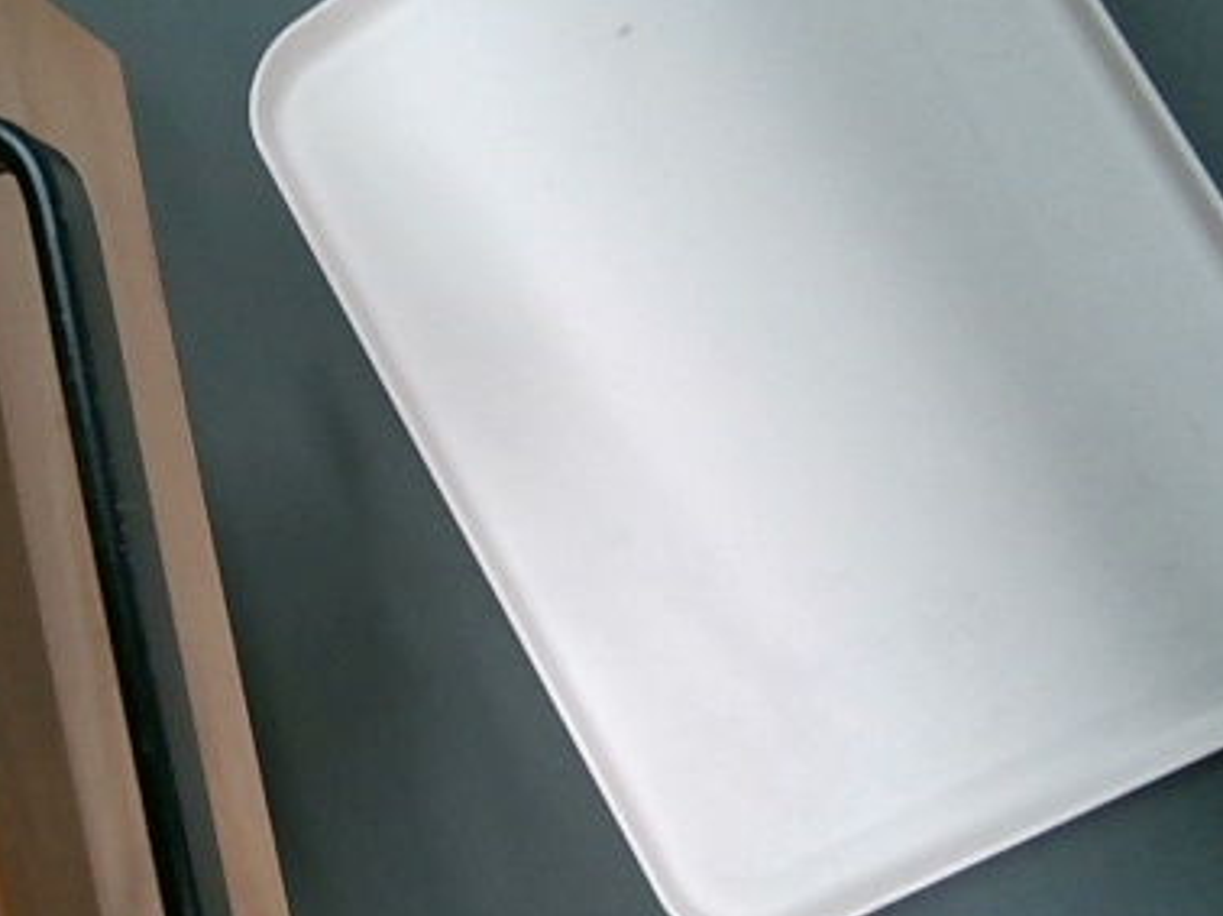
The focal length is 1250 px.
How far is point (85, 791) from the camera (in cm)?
22.8
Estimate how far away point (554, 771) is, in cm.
46.5
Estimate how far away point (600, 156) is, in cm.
45.1
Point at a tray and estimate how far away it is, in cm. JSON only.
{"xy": [910, 480], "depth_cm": 42.9}
